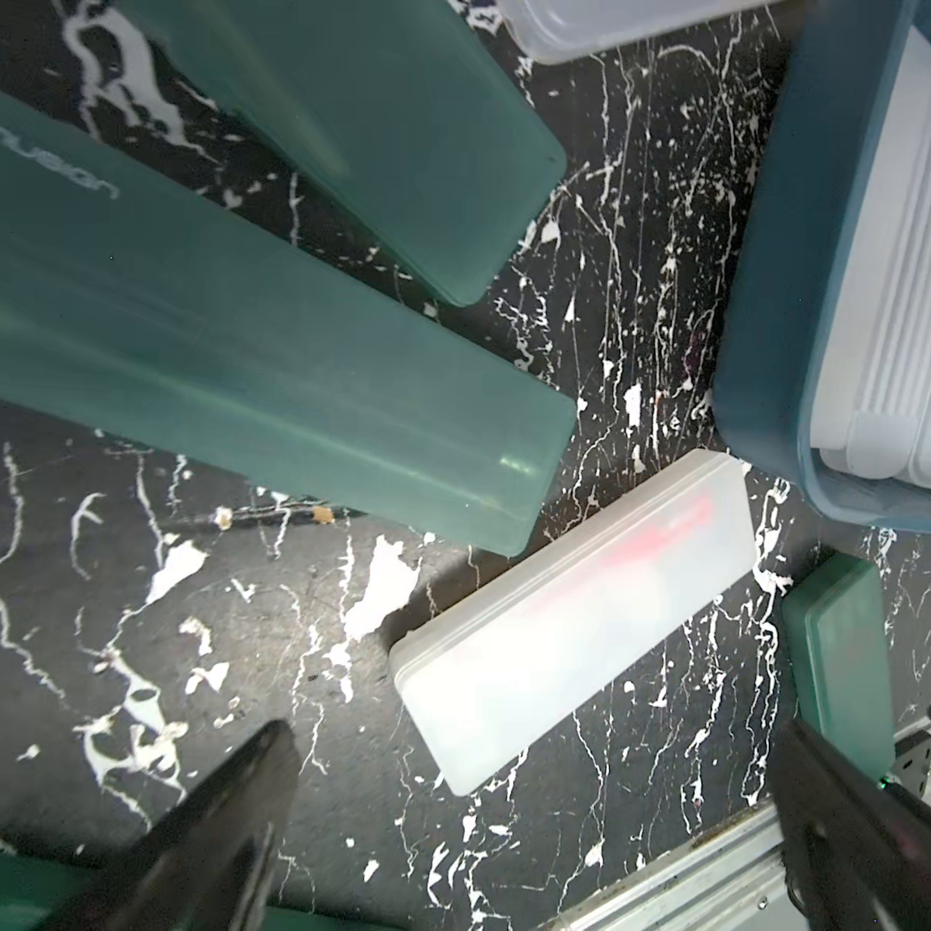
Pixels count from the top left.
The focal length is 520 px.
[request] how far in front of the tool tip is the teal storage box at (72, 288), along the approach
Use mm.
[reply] 79 mm
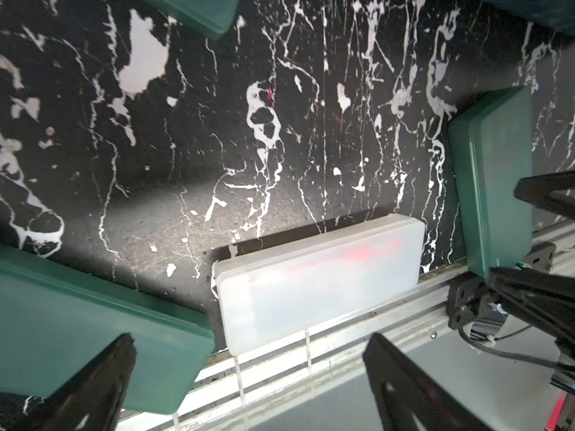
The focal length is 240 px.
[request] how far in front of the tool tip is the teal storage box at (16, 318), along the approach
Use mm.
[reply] 31 mm
